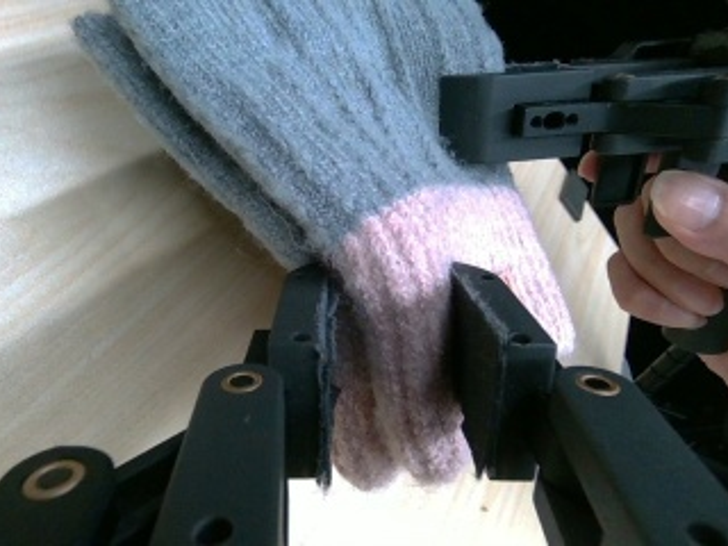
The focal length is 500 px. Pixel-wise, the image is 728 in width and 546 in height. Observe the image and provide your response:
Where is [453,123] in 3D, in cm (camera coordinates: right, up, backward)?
(2.4, 4.1, -13.6)

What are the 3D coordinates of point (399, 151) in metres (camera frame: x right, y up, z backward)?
(0.007, 0.026, -0.106)

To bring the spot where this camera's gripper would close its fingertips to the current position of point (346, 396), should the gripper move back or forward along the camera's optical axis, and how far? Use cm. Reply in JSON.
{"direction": "back", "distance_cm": 1.9}

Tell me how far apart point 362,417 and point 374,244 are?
0.033 meters

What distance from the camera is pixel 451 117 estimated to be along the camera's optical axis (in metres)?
0.136

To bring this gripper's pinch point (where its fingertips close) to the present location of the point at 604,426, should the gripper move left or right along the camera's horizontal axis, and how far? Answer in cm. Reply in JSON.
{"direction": "right", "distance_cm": 2.3}

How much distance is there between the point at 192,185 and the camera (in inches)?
5.76

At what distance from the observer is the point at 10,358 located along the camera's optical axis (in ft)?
0.336

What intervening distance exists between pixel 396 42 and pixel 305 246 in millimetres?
58

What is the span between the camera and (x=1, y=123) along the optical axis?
117 millimetres

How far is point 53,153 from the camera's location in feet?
0.402

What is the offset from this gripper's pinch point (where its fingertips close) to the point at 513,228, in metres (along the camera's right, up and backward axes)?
(0.034, 0.019, -0.017)

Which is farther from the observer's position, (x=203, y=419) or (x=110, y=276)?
(x=110, y=276)

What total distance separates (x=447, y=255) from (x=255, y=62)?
0.052 metres

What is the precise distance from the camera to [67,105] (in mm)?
129

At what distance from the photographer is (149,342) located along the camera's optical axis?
0.403 feet

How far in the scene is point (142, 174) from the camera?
13.7 cm

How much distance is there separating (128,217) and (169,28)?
0.206 feet

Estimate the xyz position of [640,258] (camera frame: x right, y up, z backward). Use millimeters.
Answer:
(106, 6, -194)

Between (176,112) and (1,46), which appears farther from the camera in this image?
(1,46)

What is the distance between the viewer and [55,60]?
132mm

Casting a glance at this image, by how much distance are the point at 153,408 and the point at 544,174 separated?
0.286m

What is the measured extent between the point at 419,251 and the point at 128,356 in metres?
0.076

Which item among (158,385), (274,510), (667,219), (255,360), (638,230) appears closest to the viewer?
(274,510)

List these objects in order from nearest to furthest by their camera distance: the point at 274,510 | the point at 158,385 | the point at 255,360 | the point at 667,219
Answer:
the point at 274,510 → the point at 255,360 → the point at 158,385 → the point at 667,219

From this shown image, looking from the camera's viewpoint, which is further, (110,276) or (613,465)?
(110,276)

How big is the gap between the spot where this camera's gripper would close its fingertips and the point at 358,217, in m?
0.029
